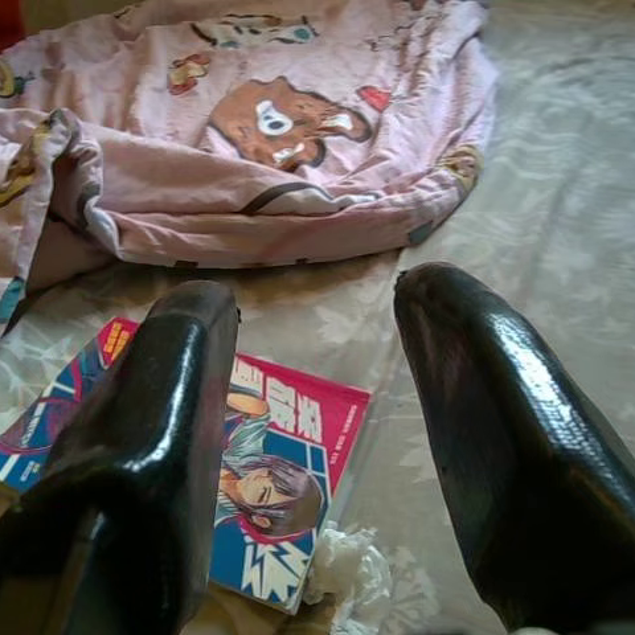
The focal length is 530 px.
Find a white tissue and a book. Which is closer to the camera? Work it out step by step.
White tissue: at (348, 569), depth: about 28.2 cm
Book: at (293, 422), depth: about 34.9 cm
Depths: 28.2 < 34.9
Closer to the camera: white tissue
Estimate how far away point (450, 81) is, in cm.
71.5
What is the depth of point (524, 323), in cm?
7.1
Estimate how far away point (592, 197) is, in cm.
57.1
